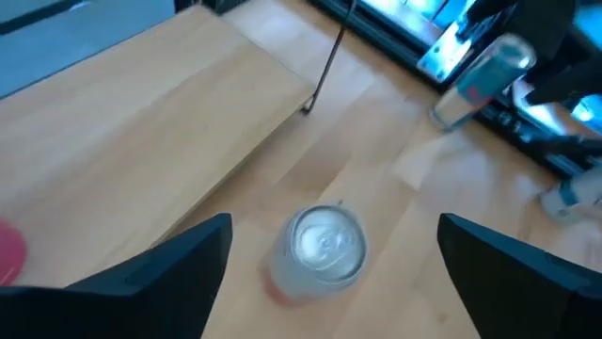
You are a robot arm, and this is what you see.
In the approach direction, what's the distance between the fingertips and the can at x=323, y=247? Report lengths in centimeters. 7.4 cm
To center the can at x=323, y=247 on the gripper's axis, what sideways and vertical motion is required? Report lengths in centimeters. right 0.2 cm, down 5.9 cm
